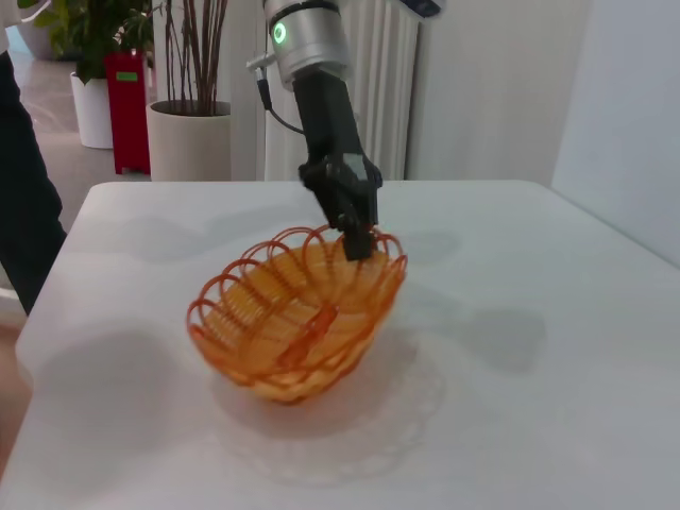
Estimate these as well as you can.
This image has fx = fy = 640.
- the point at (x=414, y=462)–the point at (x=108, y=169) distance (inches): 107
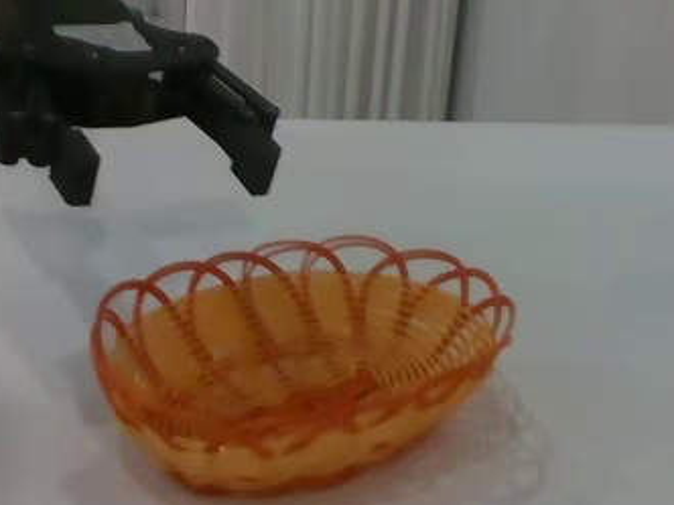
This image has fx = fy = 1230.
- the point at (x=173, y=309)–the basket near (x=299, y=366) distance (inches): 2
